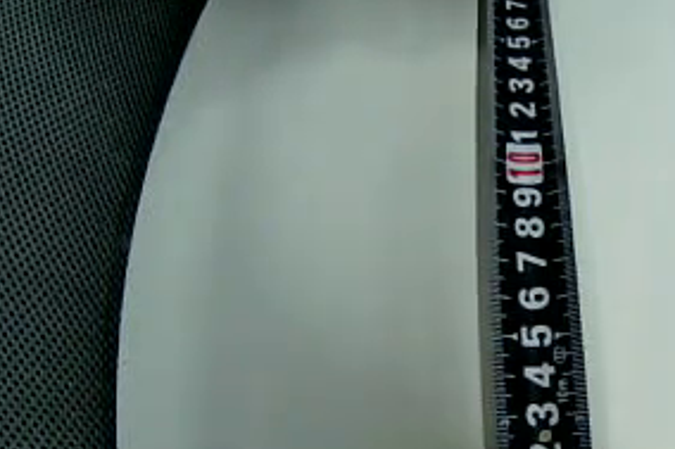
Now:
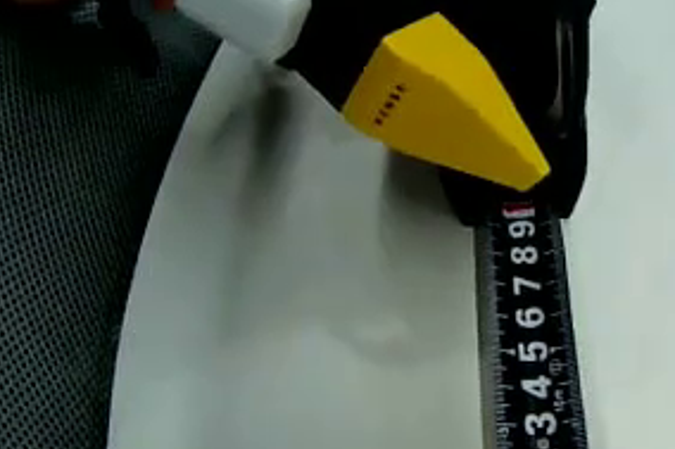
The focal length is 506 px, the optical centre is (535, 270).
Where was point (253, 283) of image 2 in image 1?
[292, 40]
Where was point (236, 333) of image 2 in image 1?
[275, 74]
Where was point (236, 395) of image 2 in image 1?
[270, 116]
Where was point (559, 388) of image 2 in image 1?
[542, 67]
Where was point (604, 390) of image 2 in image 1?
[581, 85]
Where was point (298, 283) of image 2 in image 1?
[332, 33]
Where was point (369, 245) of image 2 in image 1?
[393, 4]
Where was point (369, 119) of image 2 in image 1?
out of view
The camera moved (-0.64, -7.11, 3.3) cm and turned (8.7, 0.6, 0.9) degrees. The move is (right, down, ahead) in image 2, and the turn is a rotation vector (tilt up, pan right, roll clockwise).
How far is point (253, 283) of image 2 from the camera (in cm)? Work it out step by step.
In image 1: (292, 40)
Lens distortion: too large to triangulate
Estimated depth ≈ 15.6 cm
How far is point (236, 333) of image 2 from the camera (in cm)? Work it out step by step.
In image 1: (275, 74)
Lens distortion: too large to triangulate
Estimated depth ≈ 14.8 cm
